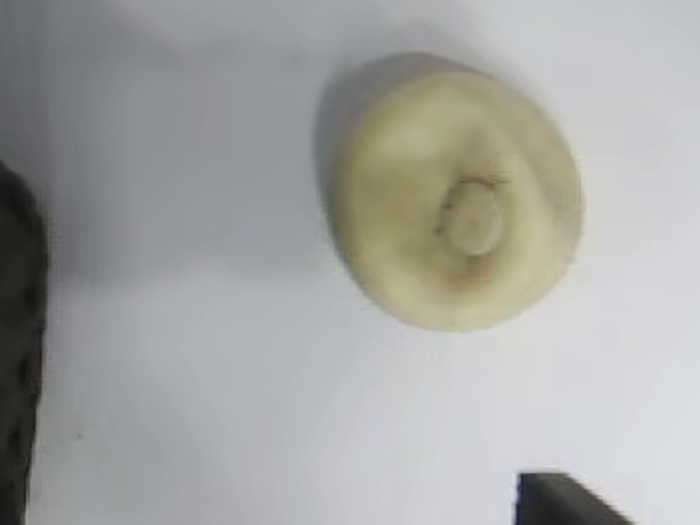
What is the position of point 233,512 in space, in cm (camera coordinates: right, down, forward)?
(-3.1, 6.7, 27.0)

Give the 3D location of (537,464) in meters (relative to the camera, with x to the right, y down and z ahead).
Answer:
(0.047, 0.051, 0.263)

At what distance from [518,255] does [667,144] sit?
0.174 feet

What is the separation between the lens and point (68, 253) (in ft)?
0.891

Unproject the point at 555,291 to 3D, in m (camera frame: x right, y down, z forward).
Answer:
(0.051, 0.007, 0.261)

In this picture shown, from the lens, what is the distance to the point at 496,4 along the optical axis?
10.23 inches

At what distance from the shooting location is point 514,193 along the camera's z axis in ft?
0.760

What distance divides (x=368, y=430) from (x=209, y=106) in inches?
3.73

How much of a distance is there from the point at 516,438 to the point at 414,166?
76 millimetres

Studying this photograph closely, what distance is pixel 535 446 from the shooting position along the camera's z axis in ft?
0.861

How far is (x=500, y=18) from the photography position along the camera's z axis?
0.852 ft

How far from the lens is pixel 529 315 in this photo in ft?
0.857

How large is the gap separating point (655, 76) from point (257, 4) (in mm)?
99

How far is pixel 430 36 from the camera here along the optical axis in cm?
26.1

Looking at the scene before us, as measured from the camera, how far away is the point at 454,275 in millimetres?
237

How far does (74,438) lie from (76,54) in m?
0.104

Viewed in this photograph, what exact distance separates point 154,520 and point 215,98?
11.5cm

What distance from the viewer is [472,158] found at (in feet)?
0.774
